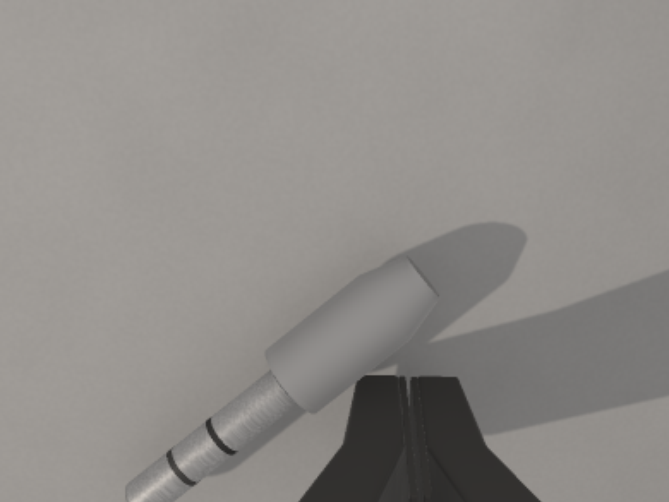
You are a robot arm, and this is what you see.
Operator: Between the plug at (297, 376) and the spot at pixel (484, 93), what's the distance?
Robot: 4.7 cm
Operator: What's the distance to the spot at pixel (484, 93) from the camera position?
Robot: 12.4 cm
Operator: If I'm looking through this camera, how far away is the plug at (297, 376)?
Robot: 12.3 cm
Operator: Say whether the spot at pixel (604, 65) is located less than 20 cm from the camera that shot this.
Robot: Yes
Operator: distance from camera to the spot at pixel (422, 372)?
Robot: 13.8 cm
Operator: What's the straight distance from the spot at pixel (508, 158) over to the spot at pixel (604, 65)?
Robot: 1.8 cm
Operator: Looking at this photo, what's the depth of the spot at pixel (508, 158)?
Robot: 12.8 cm
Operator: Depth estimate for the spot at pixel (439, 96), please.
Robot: 12.4 cm
